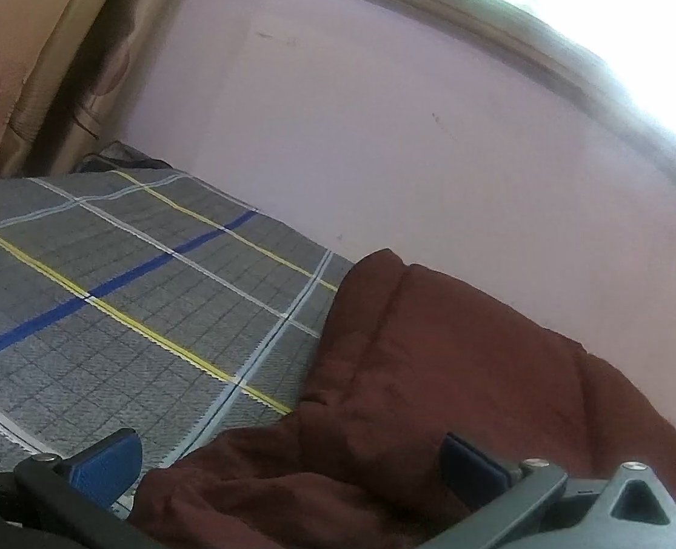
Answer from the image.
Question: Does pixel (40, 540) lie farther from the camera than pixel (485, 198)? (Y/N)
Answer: N.

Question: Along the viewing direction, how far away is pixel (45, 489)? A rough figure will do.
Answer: It's about 69 millimeters away.

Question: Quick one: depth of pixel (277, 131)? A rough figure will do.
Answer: About 549 millimeters.

